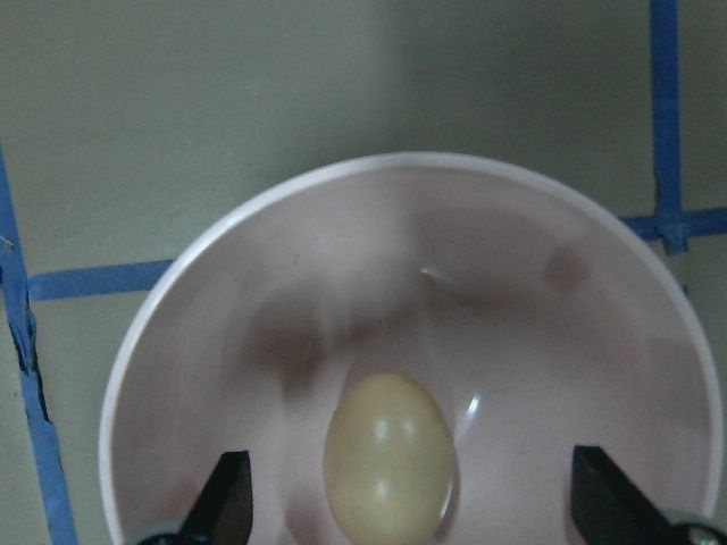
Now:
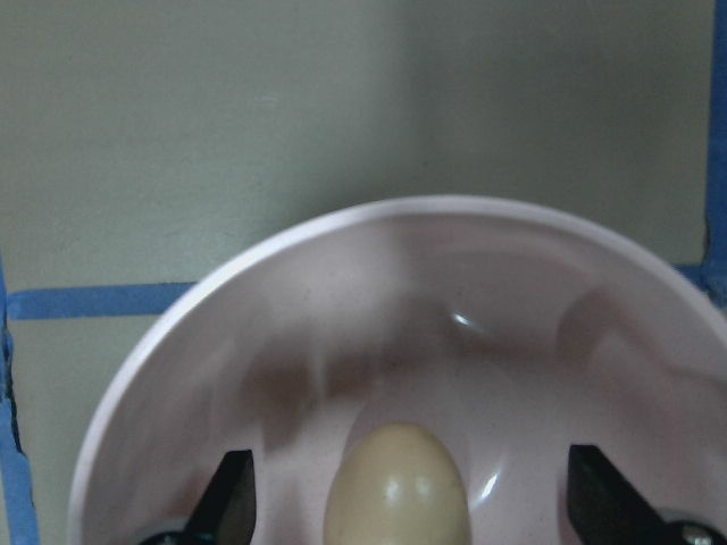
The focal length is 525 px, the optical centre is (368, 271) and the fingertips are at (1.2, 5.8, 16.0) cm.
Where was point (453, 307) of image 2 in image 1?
[431, 263]
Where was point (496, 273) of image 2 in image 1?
[467, 229]
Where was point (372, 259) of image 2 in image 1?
[353, 222]
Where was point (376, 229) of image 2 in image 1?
[358, 185]
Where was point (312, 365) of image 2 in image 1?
[305, 326]
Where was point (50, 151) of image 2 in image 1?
[59, 146]
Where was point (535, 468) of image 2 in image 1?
[513, 408]
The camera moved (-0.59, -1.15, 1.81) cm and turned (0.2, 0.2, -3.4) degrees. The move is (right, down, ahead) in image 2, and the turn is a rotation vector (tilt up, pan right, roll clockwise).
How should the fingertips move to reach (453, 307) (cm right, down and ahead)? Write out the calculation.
In image 1: (431, 263)
Lens distortion: small
Without the rotation = (431, 263) rotated by (-0.2, -0.2, 3.4) degrees = (429, 269)
Shift in y = 269 - 307 = -38 px
Pixels from centre = 269 - 271 = -2 px
Depth = (focal length * move down - pixels from centre * move ahead) / shift = (525 * (-1.15) - (-2) * 1.81) / (-38) = (-603.75 - (-3.62)) / (-38) = -600.13 / (-38) = 15.8 cm
Right of the camera = (x - centre x) * depth / focal length = (453 - 368) * 15.8 / 525 = 2.6 cm
Down from the camera = (y - centre y) * depth / focal length = (307 - 271) * 15.8 / 525 = 1.1 cm
From the fingertips = (right, down, depth) - fingertips = (2.6, 1.1, 15.8) - (1.2, 5.8, 16.0) = (1.4, -4.7, -0.2) cm
Would closing now pinch that exact spot? no
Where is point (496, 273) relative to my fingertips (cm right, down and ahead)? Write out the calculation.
In image 1: (467, 229)
Lens distortion: small
Without the rotation = (467, 229) rotated by (-0.2, -0.2, 3.4) degrees = (467, 237)
Shift in y = 237 - 273 = -36 px
Pixels from centre = 237 - 271 = -34 px
Depth = (focal length * move down - pixels from centre * move ahead) / shift = (525 * (-1.15) - (-34) * 1.81) / (-36) = (-603.75 - (-61.54)) / (-36) = -542.21 / (-36) = 15.1 cm
Right of the camera = (x - centre x) * depth / focal length = (496 - 368) * 15.1 / 525 = 3.7 cm
Down from the camera = (y - centre y) * depth / focal length = (273 - 271) * 15.1 / 525 = 0.1 cm
From the fingertips = (right, down, depth) - fingertips = (3.7, 0.1, 15.1) - (1.2, 5.8, 16.0) = (2.5, -5.7, -0.9) cm
Would closing now pinch that exact spot? no
